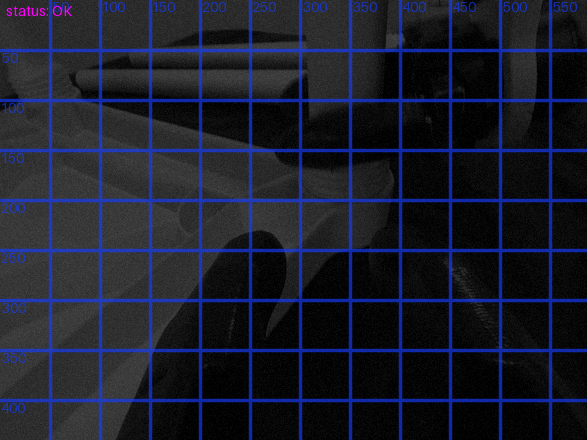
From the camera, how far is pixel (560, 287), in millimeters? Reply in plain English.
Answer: I'd say 191 mm.
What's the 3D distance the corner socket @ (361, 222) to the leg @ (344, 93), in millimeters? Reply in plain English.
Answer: I'd say 70 mm.
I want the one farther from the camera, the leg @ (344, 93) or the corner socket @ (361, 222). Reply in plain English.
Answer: I think the corner socket.
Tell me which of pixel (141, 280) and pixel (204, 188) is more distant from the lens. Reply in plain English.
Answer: Pixel (204, 188) sits farther back.
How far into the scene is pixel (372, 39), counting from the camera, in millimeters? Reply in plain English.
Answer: Around 164 mm.
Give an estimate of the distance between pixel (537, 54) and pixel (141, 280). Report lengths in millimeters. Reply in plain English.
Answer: They're about 184 mm apart.
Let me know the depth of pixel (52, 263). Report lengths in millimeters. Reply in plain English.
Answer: Its depth is about 181 mm.
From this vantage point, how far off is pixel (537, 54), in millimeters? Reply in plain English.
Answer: 146 mm from the camera.
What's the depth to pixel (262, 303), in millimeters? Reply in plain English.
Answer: About 78 mm from the camera.
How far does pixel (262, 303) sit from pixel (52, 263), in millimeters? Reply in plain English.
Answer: Estimated: 152 mm.
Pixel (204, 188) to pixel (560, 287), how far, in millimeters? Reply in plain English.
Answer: Just about 198 mm.
